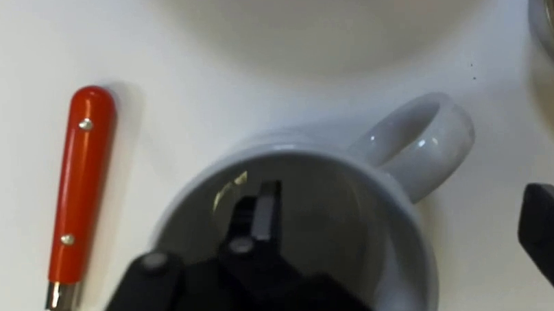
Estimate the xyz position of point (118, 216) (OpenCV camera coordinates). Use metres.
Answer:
(-0.072, 0.028, 0.236)

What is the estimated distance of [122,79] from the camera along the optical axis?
0.228m

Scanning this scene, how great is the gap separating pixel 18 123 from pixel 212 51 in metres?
0.093

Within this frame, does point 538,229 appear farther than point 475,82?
No

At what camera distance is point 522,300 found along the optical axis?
0.766 ft

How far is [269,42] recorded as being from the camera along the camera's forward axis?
223 millimetres

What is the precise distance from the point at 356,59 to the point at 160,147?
0.097 metres

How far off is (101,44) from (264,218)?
0.136m

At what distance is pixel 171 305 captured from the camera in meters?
0.099

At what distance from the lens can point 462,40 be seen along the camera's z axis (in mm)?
220

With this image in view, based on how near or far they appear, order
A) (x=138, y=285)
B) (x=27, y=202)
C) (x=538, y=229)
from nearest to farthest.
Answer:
(x=138, y=285) → (x=538, y=229) → (x=27, y=202)

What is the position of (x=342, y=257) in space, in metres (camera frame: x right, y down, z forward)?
(0.029, 0.045, 0.220)

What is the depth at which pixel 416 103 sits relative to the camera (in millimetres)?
222

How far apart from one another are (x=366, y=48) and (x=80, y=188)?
0.461 feet

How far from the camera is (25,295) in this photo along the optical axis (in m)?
0.242

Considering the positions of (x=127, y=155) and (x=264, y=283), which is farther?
(x=127, y=155)

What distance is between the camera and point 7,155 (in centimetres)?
23.4

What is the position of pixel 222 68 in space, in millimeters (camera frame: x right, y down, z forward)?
(-24, -39, 226)

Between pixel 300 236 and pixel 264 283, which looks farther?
pixel 300 236

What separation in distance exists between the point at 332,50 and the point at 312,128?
0.036m

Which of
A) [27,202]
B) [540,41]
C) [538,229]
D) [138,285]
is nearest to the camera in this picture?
[138,285]

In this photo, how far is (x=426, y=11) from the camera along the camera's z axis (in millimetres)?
219

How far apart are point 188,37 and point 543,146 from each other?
0.168m
